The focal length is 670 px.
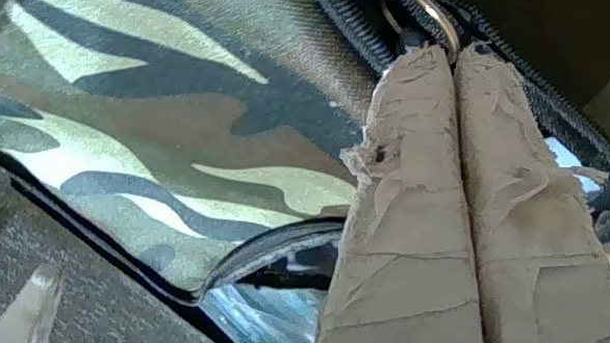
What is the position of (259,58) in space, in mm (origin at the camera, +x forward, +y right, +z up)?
(202, -13, 34)

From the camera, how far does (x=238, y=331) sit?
2.762 ft

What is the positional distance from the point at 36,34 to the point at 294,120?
0.10m

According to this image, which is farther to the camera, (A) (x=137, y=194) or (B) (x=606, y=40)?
(A) (x=137, y=194)

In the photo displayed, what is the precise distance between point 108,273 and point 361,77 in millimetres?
697

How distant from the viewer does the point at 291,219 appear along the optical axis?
352 millimetres

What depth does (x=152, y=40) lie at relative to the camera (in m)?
0.23

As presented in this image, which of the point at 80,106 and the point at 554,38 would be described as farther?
the point at 80,106

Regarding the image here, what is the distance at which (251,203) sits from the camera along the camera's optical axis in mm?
353

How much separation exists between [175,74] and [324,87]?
7.6 centimetres

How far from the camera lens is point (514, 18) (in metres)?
0.18

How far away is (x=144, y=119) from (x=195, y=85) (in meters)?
0.06

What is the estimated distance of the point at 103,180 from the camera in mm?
390

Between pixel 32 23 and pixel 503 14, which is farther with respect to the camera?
pixel 32 23

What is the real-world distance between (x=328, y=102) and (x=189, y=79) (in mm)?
68

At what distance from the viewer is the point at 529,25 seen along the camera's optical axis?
0.18m

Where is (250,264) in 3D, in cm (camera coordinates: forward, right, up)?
(39.9, -3.0, -5.3)

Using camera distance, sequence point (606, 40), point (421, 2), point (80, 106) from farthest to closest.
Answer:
1. point (80, 106)
2. point (606, 40)
3. point (421, 2)

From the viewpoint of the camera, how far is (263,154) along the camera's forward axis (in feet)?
0.95

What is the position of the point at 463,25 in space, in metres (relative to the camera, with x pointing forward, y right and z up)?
(0.172, 0.042, 0.039)

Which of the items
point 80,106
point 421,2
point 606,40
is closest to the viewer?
point 421,2

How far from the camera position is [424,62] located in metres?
0.11

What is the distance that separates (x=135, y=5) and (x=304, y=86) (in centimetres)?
5.9
